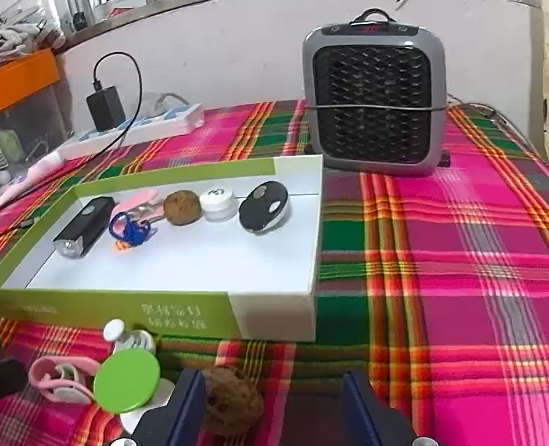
1. I'd like the distance from the camera to the grey heater @ column 375, row 92. No need to be exact. Say it as you would aloud.
twenty-six centimetres
2. Give me the range from the camera to the spot at pixel column 64, row 339. No need to be exact. Say it as you would aloud.
nineteen centimetres
3. what is distance of the black charger @ column 104, row 108 to the camera
No need to be exact. Say it as you would aloud.
forty-nine centimetres
4. Which is farther out, the plaid cloth @ column 476, row 275 or the orange bin @ column 0, row 86?
the orange bin
5. Please report the distance between the lens and the white power strip @ column 151, row 124. No need to be exact. Say it as you would aloud.
forty-eight centimetres
6. Nearer to camera: the spot at pixel column 459, row 440, or the spot at pixel column 354, row 231?
the spot at pixel column 459, row 440
7. The spot at pixel column 287, row 288 is how far from the camera? No need to be exact. Say it as you would aloud.
twenty centimetres
